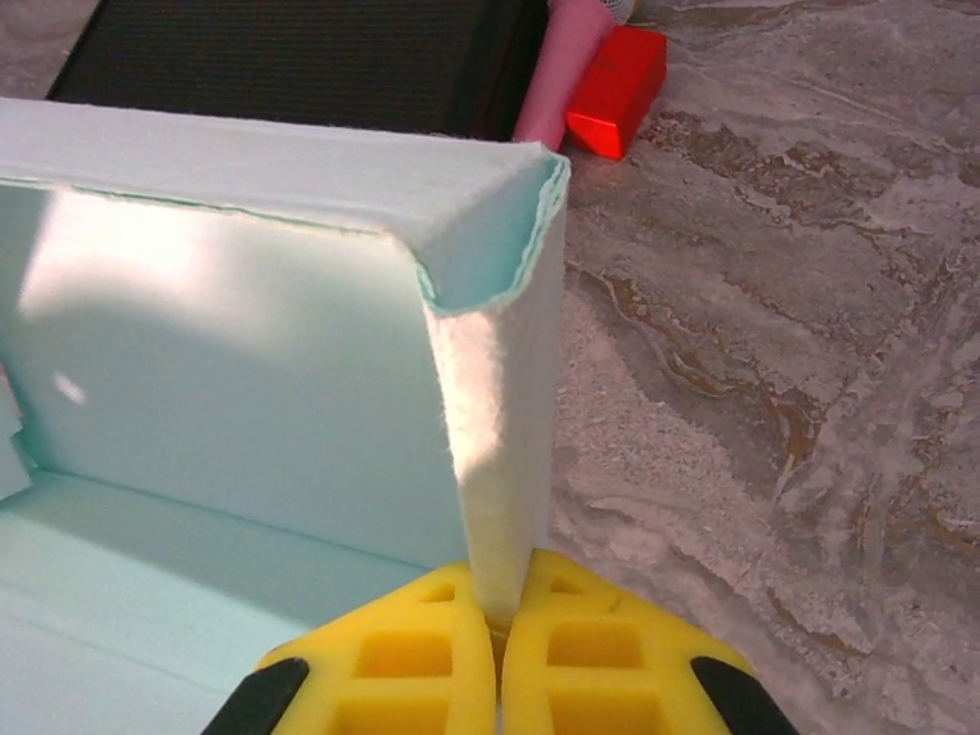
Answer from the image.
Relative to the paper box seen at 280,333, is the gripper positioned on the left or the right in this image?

Right.

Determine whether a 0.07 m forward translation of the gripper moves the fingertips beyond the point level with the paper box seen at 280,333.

Yes.

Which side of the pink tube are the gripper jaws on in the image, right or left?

Left.

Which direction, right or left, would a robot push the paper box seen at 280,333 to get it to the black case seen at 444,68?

Right.

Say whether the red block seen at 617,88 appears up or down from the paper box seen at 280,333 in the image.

Up.

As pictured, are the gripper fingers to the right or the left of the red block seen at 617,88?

Left.

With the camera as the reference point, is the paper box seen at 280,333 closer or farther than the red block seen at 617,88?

Closer.

